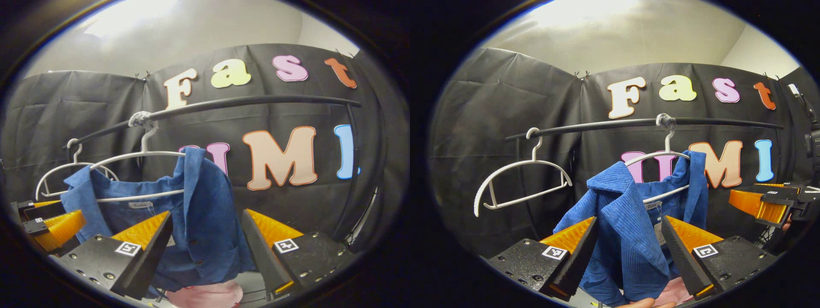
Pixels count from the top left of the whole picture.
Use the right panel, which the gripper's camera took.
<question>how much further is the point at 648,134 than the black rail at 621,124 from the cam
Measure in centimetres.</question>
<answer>46.3 centimetres</answer>
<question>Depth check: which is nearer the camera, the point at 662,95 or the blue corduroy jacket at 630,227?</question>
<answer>the blue corduroy jacket at 630,227</answer>
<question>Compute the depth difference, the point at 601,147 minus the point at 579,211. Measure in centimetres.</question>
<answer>68.5 centimetres</answer>
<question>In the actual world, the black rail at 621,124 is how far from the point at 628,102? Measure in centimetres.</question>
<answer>61.4 centimetres</answer>
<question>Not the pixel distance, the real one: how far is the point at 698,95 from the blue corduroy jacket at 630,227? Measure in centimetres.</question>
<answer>84.3 centimetres</answer>
